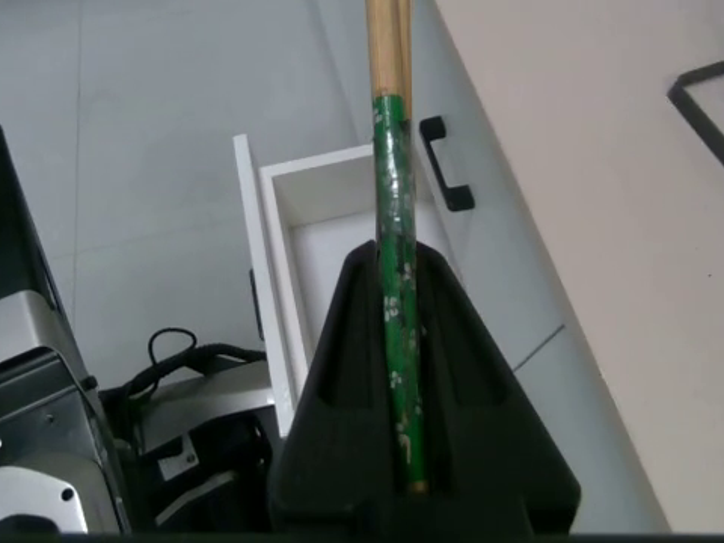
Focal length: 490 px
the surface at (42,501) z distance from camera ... 30.3 centimeters
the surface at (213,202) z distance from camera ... 119.5 centimeters
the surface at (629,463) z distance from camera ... 22.6 centimeters
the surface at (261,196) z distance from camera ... 61.7 centimeters
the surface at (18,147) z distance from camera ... 134.6 centimeters
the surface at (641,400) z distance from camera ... 23.3 centimeters
